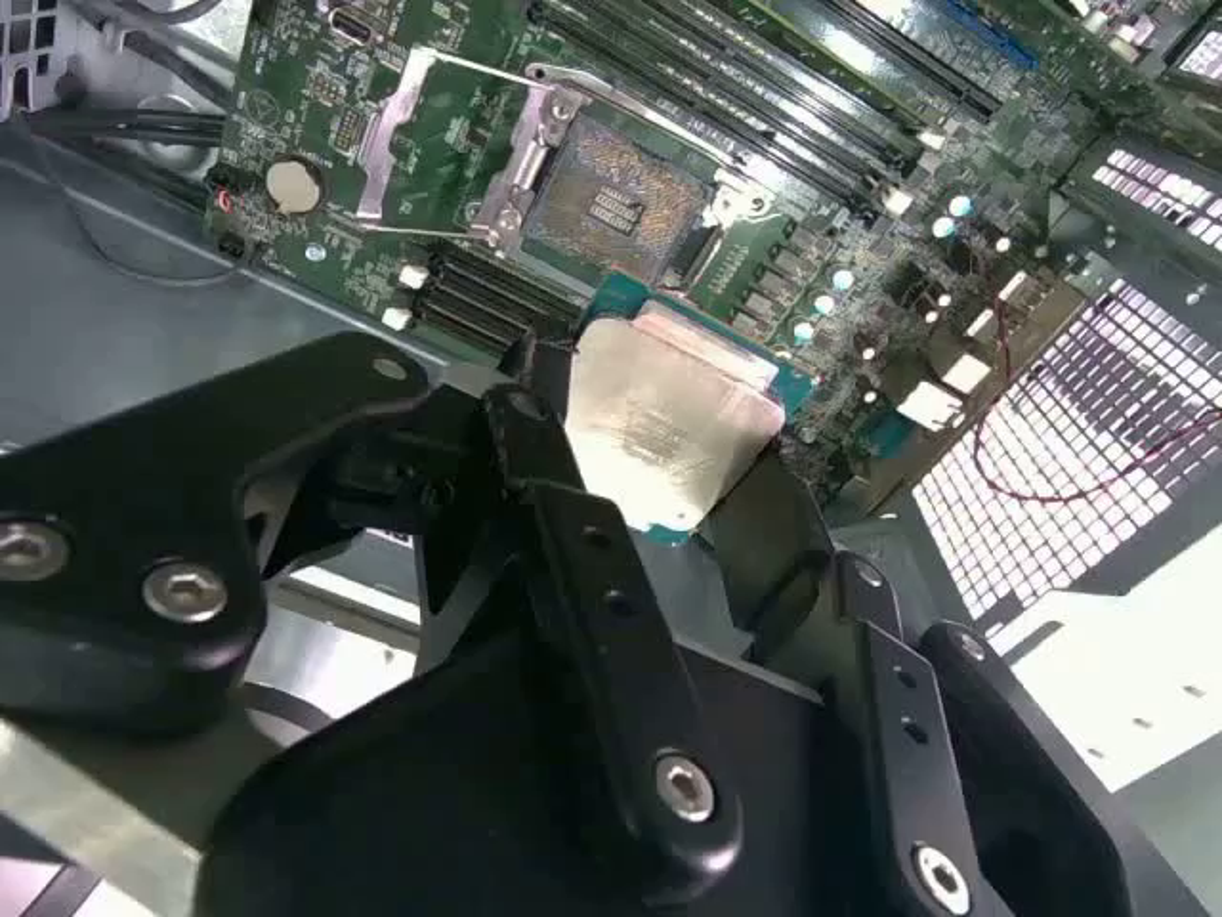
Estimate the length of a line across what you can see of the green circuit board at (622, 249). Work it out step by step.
Actual size ≈ 32.2 cm
Edge pixels: (230, 249), (1045, 249)
Size in the image = 1045 − 230 = 815 px
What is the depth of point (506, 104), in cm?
27.5
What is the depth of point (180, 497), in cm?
6.7
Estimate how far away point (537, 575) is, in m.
0.082
